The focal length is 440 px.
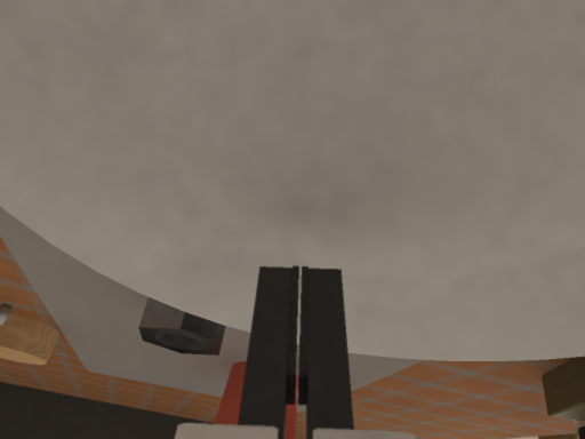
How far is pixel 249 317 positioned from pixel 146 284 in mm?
43

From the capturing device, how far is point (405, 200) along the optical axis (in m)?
0.12

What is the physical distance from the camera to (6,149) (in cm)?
10.4

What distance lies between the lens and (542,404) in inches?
11.67

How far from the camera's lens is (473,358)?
6.90 inches

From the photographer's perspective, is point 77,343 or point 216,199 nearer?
point 216,199

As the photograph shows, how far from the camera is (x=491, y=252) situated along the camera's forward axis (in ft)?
0.44

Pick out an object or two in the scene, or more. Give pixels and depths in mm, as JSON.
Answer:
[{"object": "cylinder", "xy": [26, 340], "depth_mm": 285}, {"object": "plate", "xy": [313, 159], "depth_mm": 110}, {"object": "nut", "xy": [179, 325], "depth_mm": 192}]

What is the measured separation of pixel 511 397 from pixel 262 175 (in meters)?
0.27

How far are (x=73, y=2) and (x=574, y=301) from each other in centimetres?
15.7

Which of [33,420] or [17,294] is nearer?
[17,294]

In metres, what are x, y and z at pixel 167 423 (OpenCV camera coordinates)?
(-0.178, 0.290, 0.621)

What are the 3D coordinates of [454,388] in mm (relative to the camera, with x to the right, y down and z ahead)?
(108, 113, 293)

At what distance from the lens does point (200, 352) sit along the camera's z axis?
0.22m

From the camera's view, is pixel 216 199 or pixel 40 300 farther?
pixel 40 300

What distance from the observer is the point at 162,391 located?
0.47 metres

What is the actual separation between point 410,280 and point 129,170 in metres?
0.10

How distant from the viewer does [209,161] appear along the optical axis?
116 millimetres
